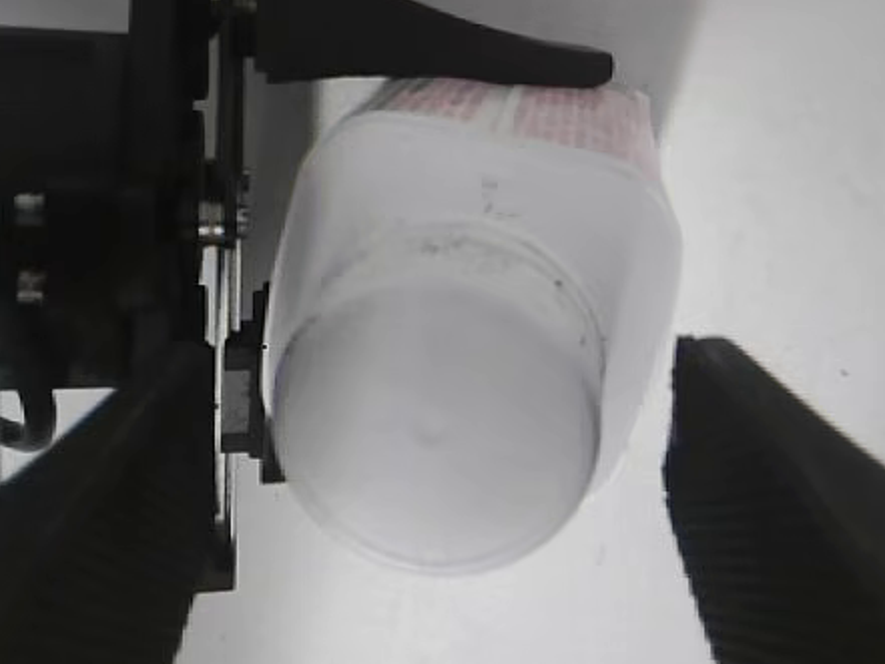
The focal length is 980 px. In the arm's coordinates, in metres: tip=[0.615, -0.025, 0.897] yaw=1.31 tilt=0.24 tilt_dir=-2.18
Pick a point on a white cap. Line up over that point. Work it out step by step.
White cap: at (438, 390)
Spot straight below the gripper: (444, 414)
Offset right in the picture ≈ 0.000 m
Offset up in the picture ≈ 0.006 m
Picture right, in the arm's axes = (cos(yaw), sin(yaw)) = (cos(1.31), sin(1.31)) = (0.258, 0.966)
Picture up, in the arm's axes = (-sin(yaw), cos(yaw)) = (-0.966, 0.258)
Move = offset right × picture right + offset up × picture up = 0.000 × (0.258, 0.966) + 0.006 × (-0.966, 0.258) = (-0.006, 0.002) m
Target = tip + move = (0.615, -0.025) + (-0.006, 0.002) = (0.609, -0.023) m
Length of the move = √((-0.006)² + 0.002²) = 0.006 m
Lined up already (within 0.02 m)? 0.006 < 0.02, so yes
